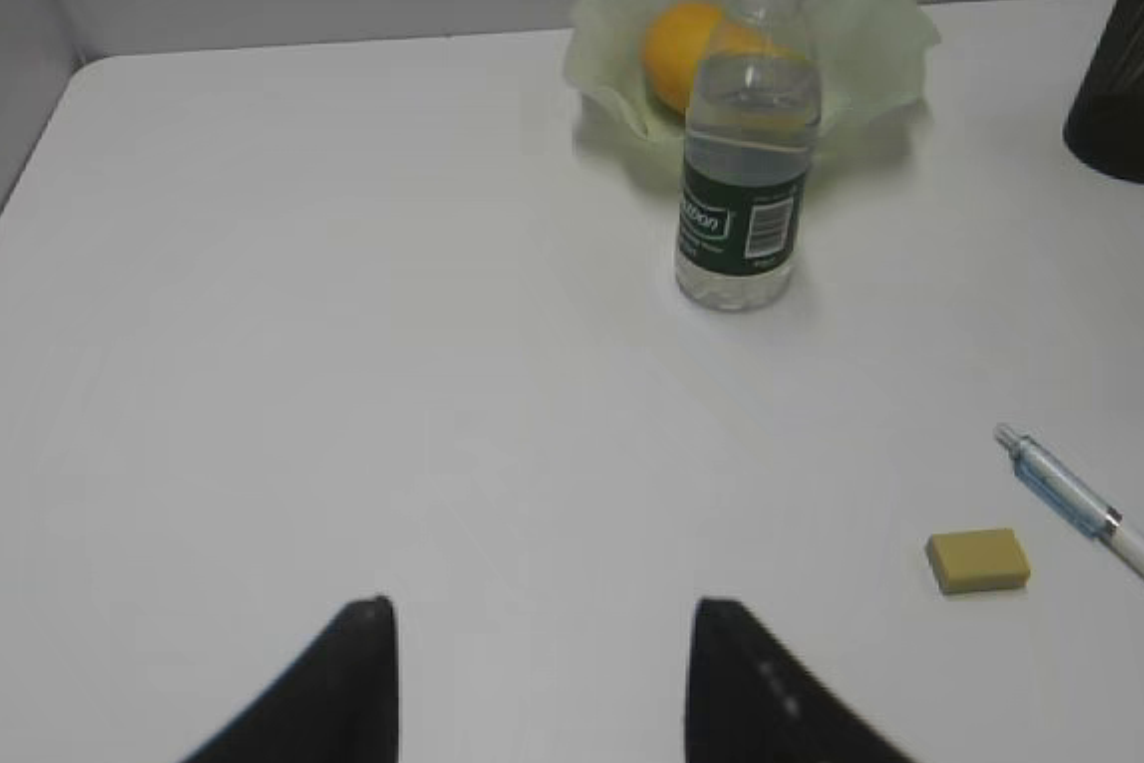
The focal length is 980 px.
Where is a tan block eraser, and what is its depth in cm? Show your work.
Location: (979, 556)
Edges: (975, 530), (981, 593)
Size in pixels = sqrt((981 - 975)**2 + (593 - 530)**2) = 63 px
Real size ~ 2.4 cm
Distance = focal length * real size / size in pixels = 980 * 2.4 / 63 = 37.3 cm
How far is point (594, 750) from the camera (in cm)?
35.1
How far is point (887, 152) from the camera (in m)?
0.57
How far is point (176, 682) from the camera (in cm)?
37.7
